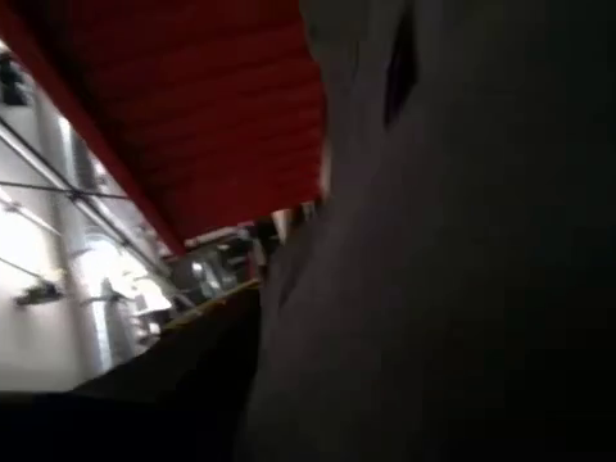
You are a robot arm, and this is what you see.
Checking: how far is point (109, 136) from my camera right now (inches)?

13.0 in.

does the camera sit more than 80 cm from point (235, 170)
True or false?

false

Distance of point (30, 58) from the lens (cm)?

Roughly 24.1 cm from the viewpoint.

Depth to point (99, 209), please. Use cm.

446.0 cm from the camera.

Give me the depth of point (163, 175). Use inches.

The depth is 15.6 in.

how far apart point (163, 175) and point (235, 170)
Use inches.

Straight line: 2.9 in.

